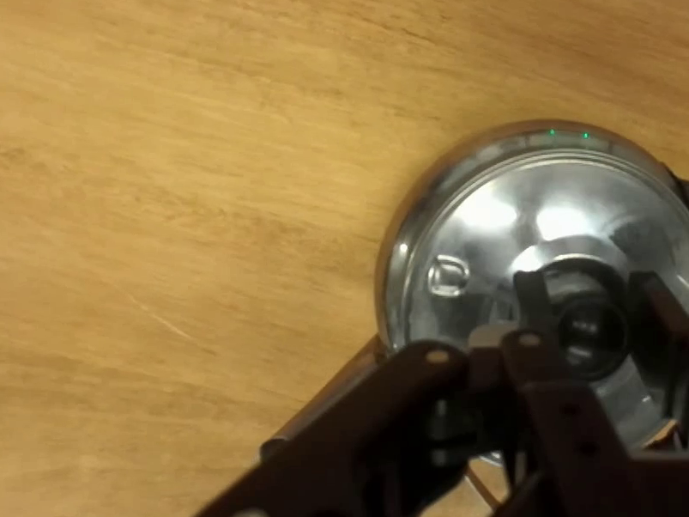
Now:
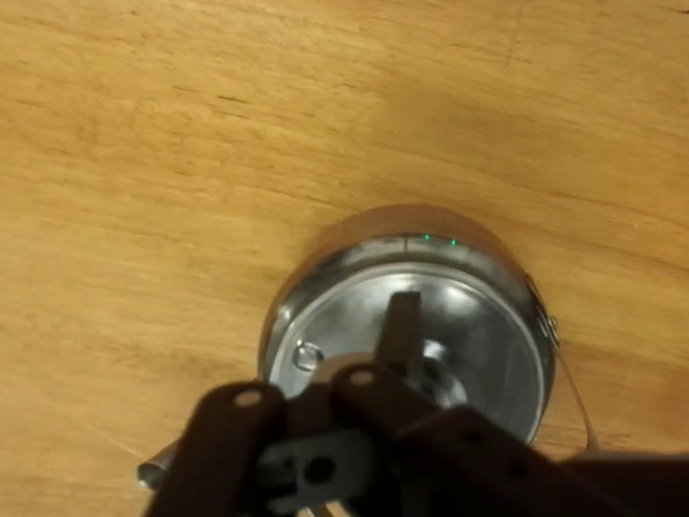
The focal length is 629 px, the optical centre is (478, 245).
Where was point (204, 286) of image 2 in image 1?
[278, 130]
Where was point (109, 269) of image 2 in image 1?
[171, 103]
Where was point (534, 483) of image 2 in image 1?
on the gripper
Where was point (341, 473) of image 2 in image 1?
on the gripper
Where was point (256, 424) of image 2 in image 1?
on the gripper
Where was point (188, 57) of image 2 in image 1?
out of view
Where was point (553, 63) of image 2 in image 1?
out of view
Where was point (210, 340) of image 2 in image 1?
[280, 198]
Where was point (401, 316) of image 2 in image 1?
on the gripper
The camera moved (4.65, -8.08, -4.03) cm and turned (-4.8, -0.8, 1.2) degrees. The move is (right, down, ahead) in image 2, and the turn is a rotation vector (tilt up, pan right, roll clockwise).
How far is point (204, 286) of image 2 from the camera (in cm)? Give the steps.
Same point in image 1: (278, 130)
Lens distortion: small
With the camera's turn undone = (278, 130) rotated by (4.8, 0.8, -1.2) degrees = (281, 79)
Shift in y = 79 − 286 = -207 px
Pixels from centre = 79 − 245 = -166 px
Depth = (focal length × move down − pixels from centre × move ahead) / shift = (629 × (-8.08) − (-166) × (-4.03)) / (-207) = (-5082.32 − 668.98) / (-207) = -5751.3 / (-207) = 27.8 cm
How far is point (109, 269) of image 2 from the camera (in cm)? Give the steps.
Same point in image 1: (171, 103)
Lens distortion: small
With the camera's turn undone = (171, 103) rotated by (4.8, 0.8, -1.2) degrees = (172, 54)
Shift in y = 54 − 269 = -215 px
Pixels from centre = 54 − 245 = -191 px
Depth = (focal length × move down − pixels from centre × move ahead) / shift = (629 × (-8.08) − (-191) × (-4.03)) / (-215) = (-5082.32 − 769.73) / (-215) = -5852.05 / (-215) = 27.2 cm
